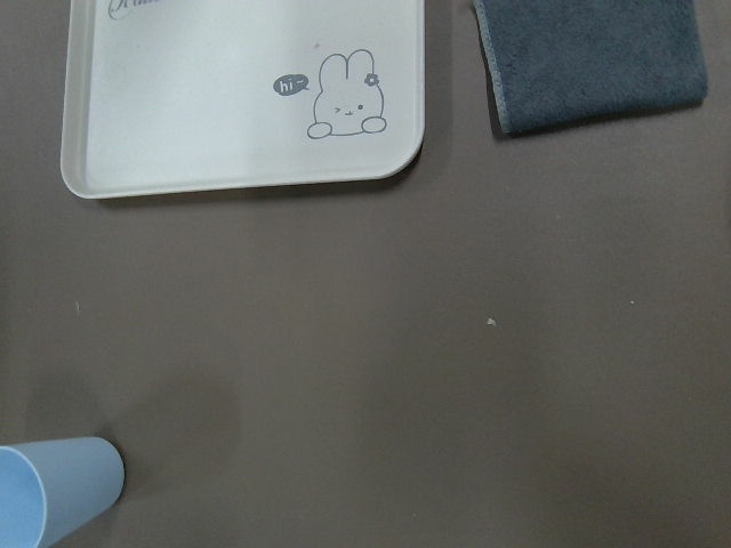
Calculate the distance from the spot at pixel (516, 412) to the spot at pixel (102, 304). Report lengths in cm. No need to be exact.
33 cm
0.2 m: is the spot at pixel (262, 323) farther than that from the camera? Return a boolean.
true
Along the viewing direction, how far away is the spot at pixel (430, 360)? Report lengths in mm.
351 mm
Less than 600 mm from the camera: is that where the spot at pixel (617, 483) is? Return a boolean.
true
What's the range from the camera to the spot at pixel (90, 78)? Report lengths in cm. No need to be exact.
45 cm
